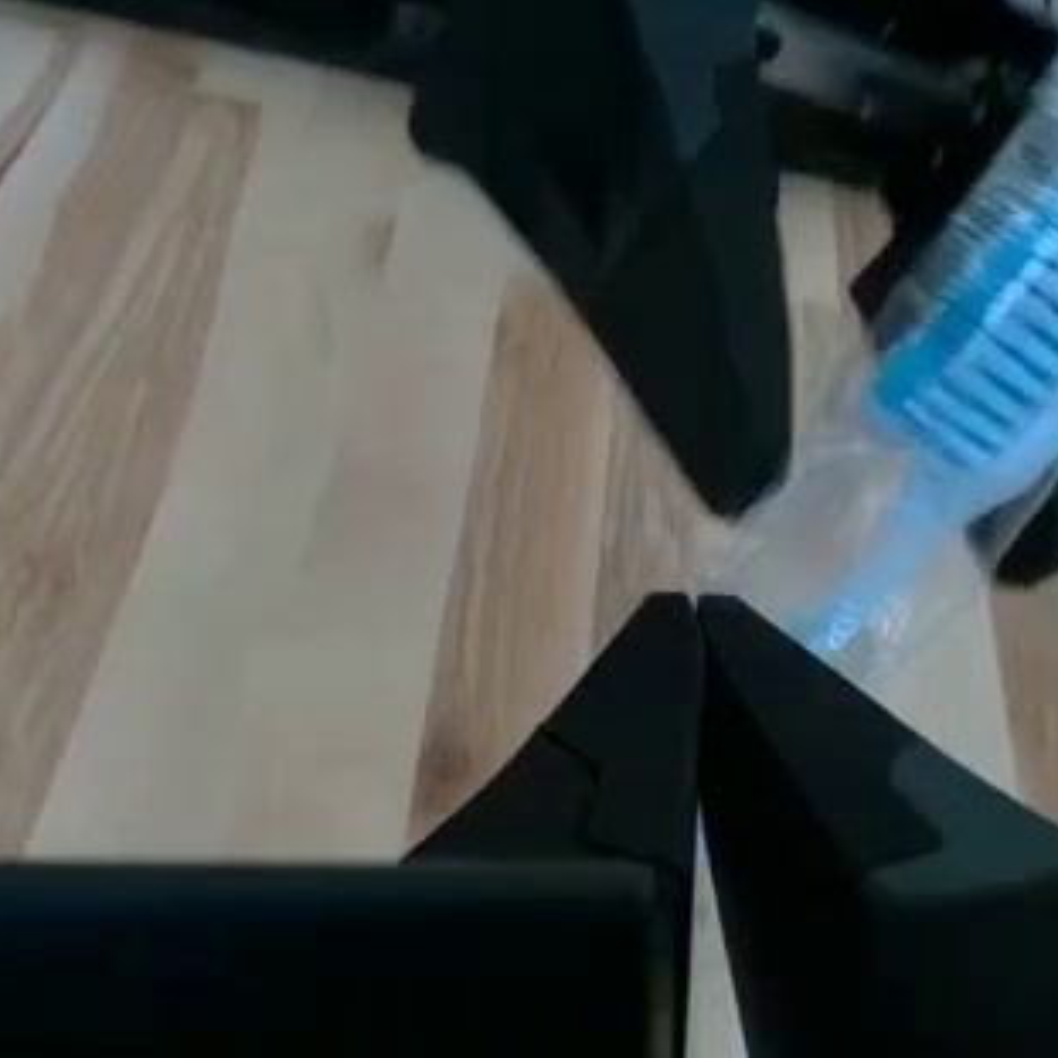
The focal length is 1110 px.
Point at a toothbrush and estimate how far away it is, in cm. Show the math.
Position in the image: (1001, 375)
Endpoints: (891, 350), (1039, 470)
Size in the image = √((1039 − 891)² + (470 − 350)²) = 191 px
Real size ≈ 2.4 cm
Depth = focal length × real size / size in the image = 1110 × 2.4 / 191 = 13.9 cm
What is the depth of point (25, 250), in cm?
36.6
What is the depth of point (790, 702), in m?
0.079
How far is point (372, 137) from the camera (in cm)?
43.8
